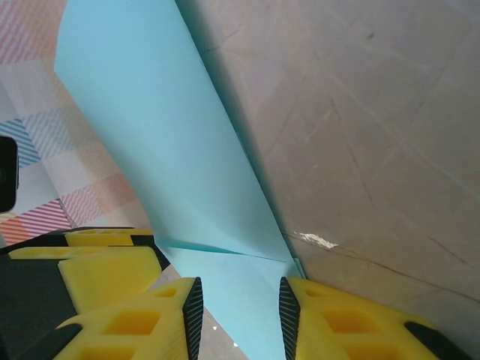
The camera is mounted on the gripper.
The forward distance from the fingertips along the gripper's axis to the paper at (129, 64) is 4.6 cm.
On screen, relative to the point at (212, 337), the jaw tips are higher.
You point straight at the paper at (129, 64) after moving 4.0 cm left and 6.4 cm up.
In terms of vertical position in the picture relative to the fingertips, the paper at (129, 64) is further up.
